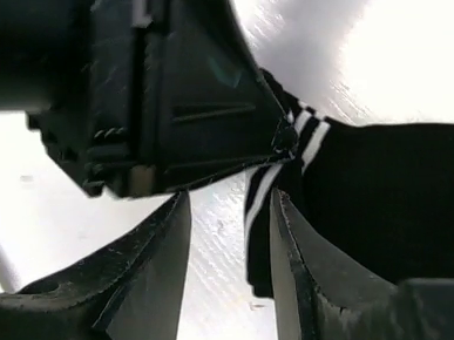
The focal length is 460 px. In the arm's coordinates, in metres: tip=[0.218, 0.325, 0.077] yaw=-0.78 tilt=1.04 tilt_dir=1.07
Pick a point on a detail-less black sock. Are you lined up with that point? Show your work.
Detail-less black sock: pixel (419, 199)
Where the gripper would land if it went straight down: (294, 203)
Error right in the image: about 0.053 m
Error up in the image: about 0.002 m
Image right, in the arm's axes = (cos(yaw), sin(yaw)) = (cos(-0.78), sin(-0.78)) = (0.711, -0.703)
Image up, in the arm's axes = (-sin(yaw), cos(yaw)) = (0.703, 0.711)
Move = error right * image right + error up * image up = 0.053 * (0.711, -0.703) + 0.002 * (0.703, 0.711) = (0.039, -0.036) m
New position = tip + move = (0.218, 0.325) + (0.039, -0.036) = (0.257, 0.289) m
Length of the move = sqrt(0.039^2 + (-0.036)^2) = 0.053 m
Lined up (within 0.02 m)? 0.053 >= 0.02, so no
